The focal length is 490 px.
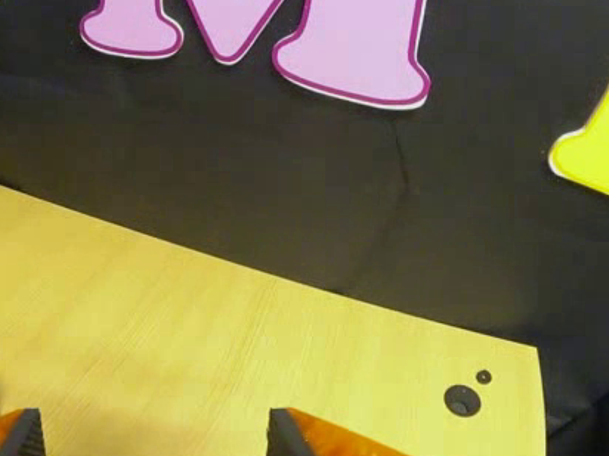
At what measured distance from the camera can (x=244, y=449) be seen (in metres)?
0.445

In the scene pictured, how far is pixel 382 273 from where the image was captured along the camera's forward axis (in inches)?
24.98

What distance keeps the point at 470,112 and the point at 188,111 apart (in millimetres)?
312

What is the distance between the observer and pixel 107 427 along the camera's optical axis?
41.8cm

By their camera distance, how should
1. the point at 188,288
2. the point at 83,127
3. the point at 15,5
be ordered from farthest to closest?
the point at 188,288, the point at 83,127, the point at 15,5

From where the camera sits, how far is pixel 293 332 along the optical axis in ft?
1.968

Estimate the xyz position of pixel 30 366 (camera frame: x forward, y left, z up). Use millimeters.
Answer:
(444, 294, -183)

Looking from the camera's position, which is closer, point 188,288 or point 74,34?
point 74,34

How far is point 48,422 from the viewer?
0.397 metres

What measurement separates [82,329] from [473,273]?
0.506 metres

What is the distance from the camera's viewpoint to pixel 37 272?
561 mm

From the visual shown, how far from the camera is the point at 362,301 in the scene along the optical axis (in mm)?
680

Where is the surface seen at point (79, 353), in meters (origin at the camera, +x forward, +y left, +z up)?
(0.482, 0.249, -0.168)

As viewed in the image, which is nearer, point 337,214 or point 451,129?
point 451,129

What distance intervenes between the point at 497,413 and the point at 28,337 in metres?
0.616

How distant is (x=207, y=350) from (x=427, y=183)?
1.101ft

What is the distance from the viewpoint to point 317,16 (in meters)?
0.416

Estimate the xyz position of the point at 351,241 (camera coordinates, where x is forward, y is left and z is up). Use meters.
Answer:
(0.606, -0.061, -0.019)

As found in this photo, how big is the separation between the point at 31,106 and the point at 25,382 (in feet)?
1.334

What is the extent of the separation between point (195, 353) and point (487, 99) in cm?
45.4

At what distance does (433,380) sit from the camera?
58.8 cm

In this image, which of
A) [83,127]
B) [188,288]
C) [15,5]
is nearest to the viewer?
[15,5]

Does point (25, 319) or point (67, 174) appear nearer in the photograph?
point (25, 319)
